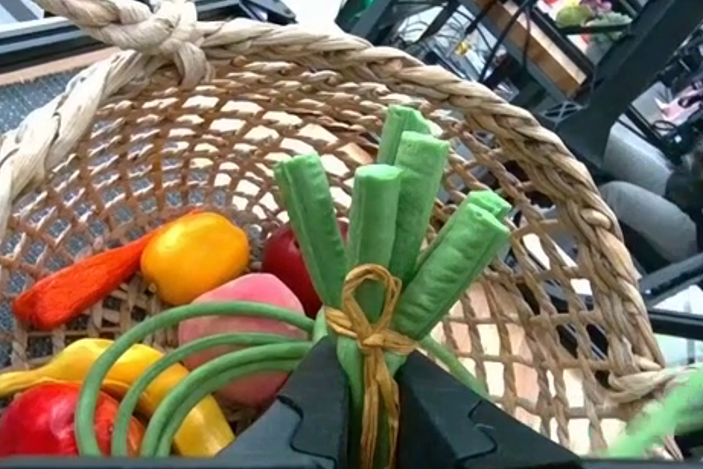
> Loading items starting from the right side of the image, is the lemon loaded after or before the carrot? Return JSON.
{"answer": "before"}
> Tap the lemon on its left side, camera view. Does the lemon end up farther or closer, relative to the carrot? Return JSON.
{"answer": "farther"}
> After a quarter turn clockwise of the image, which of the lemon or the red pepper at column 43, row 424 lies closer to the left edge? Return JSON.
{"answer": "the red pepper"}
